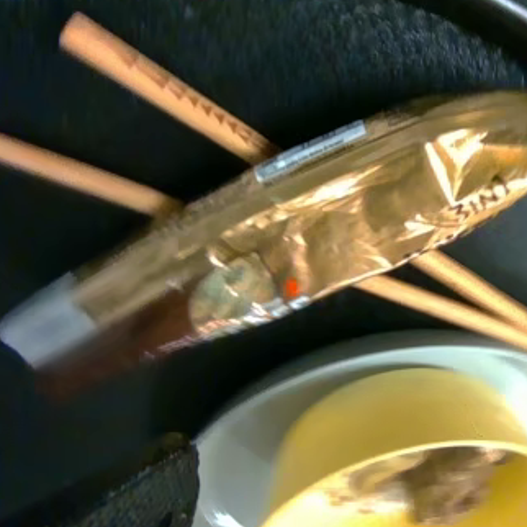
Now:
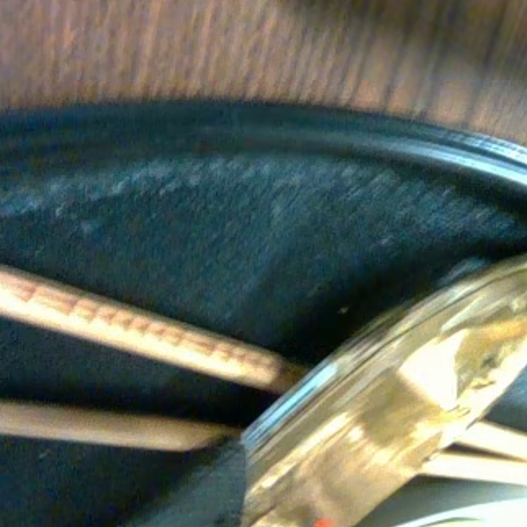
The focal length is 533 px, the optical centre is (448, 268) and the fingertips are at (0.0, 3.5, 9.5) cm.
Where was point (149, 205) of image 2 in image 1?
[247, 4]
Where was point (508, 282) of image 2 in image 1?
out of view
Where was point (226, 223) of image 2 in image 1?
[309, 37]
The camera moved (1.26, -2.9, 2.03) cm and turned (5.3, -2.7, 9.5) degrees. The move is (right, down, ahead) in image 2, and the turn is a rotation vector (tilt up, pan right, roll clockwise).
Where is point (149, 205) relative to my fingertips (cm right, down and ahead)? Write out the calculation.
In image 1: (247, 4)
Lens distortion: small
Without the rotation = (247, 4) rotated by (-5.3, 2.7, -9.5) degrees = (247, 99)
Parallax in y = 99 - 205 = -106 px
Pixels from centre = 99 - 268 = -169 px
Depth = (focal length · move down - pixels from centre · move ahead) / parallax = (533 · (-2.9) - (-169) · 2.03) / (-106) = (-1545.7 - (-343.07)) / (-106) = -1202.63 / (-106) = 11.3 cm
Right of the camera = (x - centre x) · depth / focal length = (149 - 448) · 11.3 / 533 = -6.3 cm
Down from the camera = (y - centre y) · depth / focal length = (205 - 268) · 11.3 / 533 = -1.3 cm
From the fingertips = (right, down, depth) - fingertips = (-6.3, -1.3, 11.3) - (0.0, 3.5, 9.5) = (-6.3, -4.8, 1.8) cm
Between the fingers? no
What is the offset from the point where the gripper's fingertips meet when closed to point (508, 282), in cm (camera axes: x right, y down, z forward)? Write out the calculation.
In image 1: out of view, so can't triangulate
Depth by eye ≈ 11.9 cm
Right of the camera = (x - centre x) · depth / focal length = (508 - 448) · 11.9 / 533 = 1.3 cm
Down from the camera = (y - centre y) · depth / focal length = (282 - 268) · 11.9 / 533 = 0.3 cm
From the fingertips = (right, down, depth) - fingertips = (1.3, 0.3, 11.9) - (0.0, 3.5, 9.5) = (1.3, -3.2, 2.4) cm
Between the fingers? no
